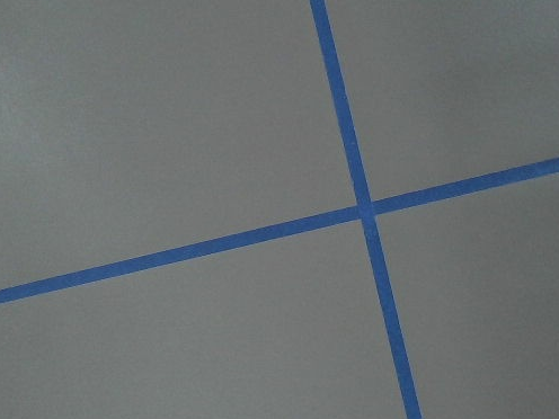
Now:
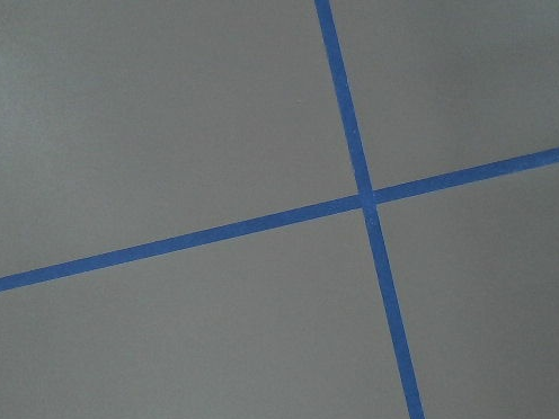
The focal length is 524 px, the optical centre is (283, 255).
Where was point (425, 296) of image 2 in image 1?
[424, 306]
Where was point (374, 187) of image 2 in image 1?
[373, 198]
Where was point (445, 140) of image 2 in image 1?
[443, 151]
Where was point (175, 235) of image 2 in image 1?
[175, 247]
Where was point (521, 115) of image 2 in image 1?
[518, 126]
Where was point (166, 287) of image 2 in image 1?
[166, 298]
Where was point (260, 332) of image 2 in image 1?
[261, 343]
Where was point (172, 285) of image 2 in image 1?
[173, 296]
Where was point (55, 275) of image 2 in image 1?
[57, 286]
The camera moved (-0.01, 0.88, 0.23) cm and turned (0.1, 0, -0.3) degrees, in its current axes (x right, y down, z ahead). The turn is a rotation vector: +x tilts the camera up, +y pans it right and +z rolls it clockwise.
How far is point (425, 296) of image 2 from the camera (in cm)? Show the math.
In image 1: (424, 306)
Lens distortion: small
Without the rotation = (424, 306) rotated by (-0.1, 0, 0.3) degrees = (424, 308)
Disparity in y = 308 − 296 = 12 px
Pixels from centre = 308 − 255 = 53 px
Depth = (focal length × move down − pixels from centre × move ahead) ÷ disparity = (524 × 0.88 − 53 × 0.23) ÷ 12 = (461.12 − 12.19) ÷ 12 = 448.93 ÷ 12 = 37.4 cm
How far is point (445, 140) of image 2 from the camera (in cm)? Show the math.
In image 1: (443, 151)
Lens distortion: small
Without the rotation = (443, 151) rotated by (-0.1, 0, 0.3) degrees = (443, 153)
Disparity in y = 153 − 140 = 13 px
Pixels from centre = 153 − 255 = -102 px
Depth = (focal length × move down − pixels from centre × move ahead) ÷ disparity = (524 × 0.88 − (-102) × 0.23) ÷ 13 = (461.12 − (-23.46)) ÷ 13 = 484.58 ÷ 13 = 37.3 cm
